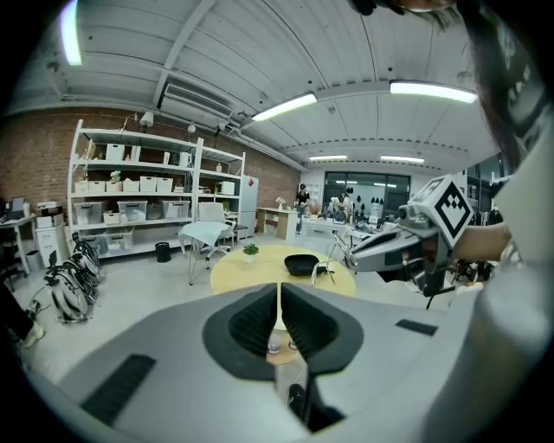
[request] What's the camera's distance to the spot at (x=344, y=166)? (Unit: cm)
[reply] 454 centimeters
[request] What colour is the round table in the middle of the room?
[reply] The round table is yellow.
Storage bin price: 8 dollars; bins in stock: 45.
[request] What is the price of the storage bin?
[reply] 8 dollars
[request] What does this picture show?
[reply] A wide-angle view from a robot gripper of a workshop-like room with a round table, storage shelves along a brick wall and robotic equipment.
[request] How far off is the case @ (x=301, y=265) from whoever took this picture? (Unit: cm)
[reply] 58 centimeters
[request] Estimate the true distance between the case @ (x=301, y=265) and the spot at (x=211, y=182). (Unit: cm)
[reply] 285 centimeters
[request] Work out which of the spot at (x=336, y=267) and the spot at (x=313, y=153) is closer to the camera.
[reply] the spot at (x=336, y=267)
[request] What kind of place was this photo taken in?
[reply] An indoor workshop or lab
